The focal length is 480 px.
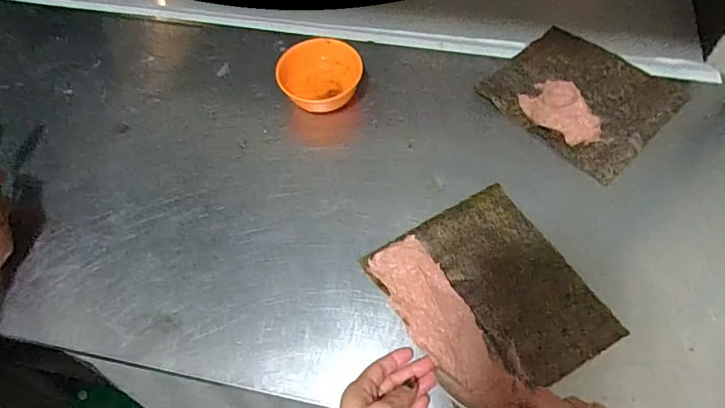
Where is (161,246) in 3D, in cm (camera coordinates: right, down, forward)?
(-22.5, 4.8, 54.3)

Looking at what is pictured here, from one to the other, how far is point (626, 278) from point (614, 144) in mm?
172

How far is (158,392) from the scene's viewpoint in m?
0.700

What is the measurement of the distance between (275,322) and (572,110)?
42.0 centimetres

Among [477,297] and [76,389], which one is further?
[76,389]

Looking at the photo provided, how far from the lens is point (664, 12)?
0.697 metres

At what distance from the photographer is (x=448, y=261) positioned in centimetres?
50.9

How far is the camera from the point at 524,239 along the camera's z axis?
0.525 metres

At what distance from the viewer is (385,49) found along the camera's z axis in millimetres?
689

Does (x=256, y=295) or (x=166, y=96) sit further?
(x=166, y=96)

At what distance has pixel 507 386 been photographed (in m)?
0.434

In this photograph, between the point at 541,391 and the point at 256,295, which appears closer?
the point at 541,391

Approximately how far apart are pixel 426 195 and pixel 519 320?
0.547 feet

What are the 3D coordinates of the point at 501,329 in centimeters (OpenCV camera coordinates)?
(13.5, 12.2, 47.2)

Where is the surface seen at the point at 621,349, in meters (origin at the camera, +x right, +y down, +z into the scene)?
(0.246, 0.138, 0.460)

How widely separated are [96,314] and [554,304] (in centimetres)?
46.3

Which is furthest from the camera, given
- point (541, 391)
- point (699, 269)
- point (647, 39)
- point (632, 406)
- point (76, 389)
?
point (76, 389)

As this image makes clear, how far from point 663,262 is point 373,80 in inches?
15.83

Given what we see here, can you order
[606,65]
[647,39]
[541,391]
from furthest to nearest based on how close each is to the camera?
1. [647,39]
2. [606,65]
3. [541,391]

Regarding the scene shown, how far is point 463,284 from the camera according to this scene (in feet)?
1.626

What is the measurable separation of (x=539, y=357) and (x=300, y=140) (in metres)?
0.364

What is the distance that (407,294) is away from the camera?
0.485m

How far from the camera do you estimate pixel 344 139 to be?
1.985 feet
